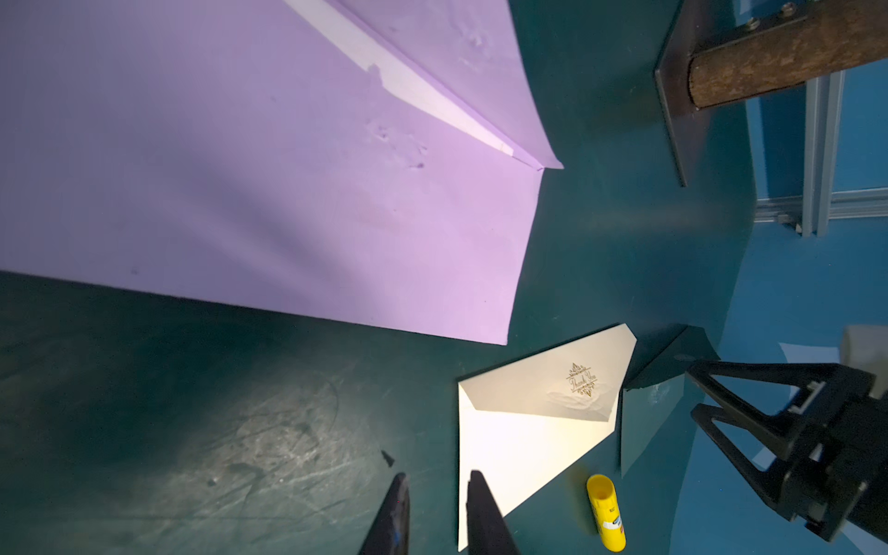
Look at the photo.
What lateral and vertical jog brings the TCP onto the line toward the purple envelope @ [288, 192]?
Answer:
Left: 5.4 cm, then up: 6.8 cm.
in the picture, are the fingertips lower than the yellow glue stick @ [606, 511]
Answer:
No.
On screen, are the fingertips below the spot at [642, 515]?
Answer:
No.
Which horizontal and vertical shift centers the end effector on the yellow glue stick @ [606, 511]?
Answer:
Right: 16.1 cm, then down: 22.0 cm.
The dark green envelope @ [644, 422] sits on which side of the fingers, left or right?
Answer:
Right.
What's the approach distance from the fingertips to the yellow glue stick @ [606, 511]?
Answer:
11.6 cm.
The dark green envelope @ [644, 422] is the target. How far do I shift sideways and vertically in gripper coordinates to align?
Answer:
Right: 25.0 cm, then down: 21.2 cm.
